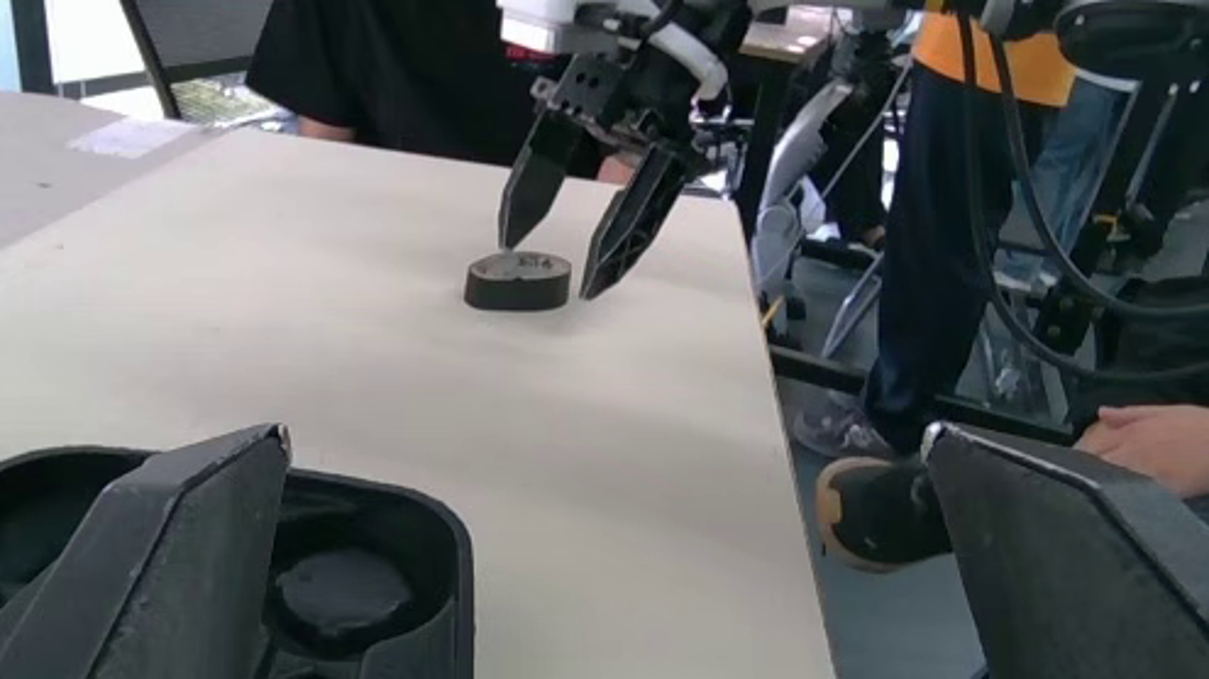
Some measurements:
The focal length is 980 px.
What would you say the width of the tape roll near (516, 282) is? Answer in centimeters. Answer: 5.3
